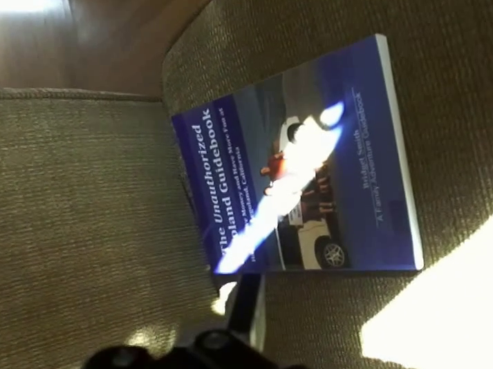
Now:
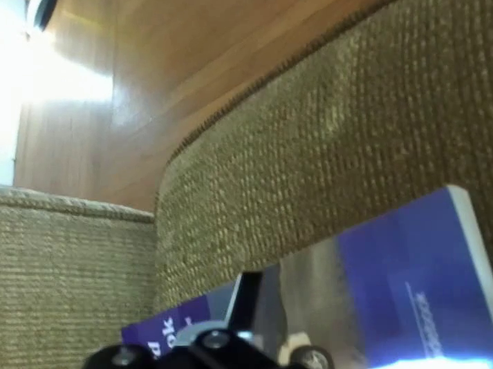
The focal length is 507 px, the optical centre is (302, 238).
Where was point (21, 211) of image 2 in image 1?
[82, 100]
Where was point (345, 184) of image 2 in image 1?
[271, 48]
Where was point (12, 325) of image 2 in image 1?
[98, 167]
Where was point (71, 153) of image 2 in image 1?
[47, 74]
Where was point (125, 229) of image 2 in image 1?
[145, 105]
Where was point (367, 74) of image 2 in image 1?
out of view
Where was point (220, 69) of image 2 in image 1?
out of view
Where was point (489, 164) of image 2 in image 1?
[334, 25]
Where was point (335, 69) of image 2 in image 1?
out of view
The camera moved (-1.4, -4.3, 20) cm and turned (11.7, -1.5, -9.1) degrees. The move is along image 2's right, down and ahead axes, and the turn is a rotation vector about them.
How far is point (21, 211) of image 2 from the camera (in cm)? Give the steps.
In image 1: (82, 100)
Lens distortion: small
Corrected for the turn = (82, 100) rotated by (-11.7, 1.5, 9.1) degrees = (121, 177)
Disparity in x = 121 - 21 = 100 px
Pixels from centre = 121 - 302 = -181 px
Depth = (focal length · move right - pixels from centre · move ahead) / disparity = (507 · (-1.4) - (-181) · 20) / 100 = (-709.8 - (-3620)) / 100 = 2910.2 / 100 = 29.1 cm
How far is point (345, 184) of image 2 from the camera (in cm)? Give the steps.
In image 1: (271, 48)
Lens distortion: small
Corrected for the turn = (271, 48) rotated by (-11.7, 1.5, 9.1) degrees = (306, 157)
Disparity in x = 306 - 345 = -39 px
Pixels from centre = 306 - 302 = 4 px
Depth = (focal length · move right - pixels from centre · move ahead) / disparity = (507 · (-1.4) - 4 · 20) / (-39) = (-709.8 - 80) / (-39) = -789.8 / (-39) = 20.3 cm
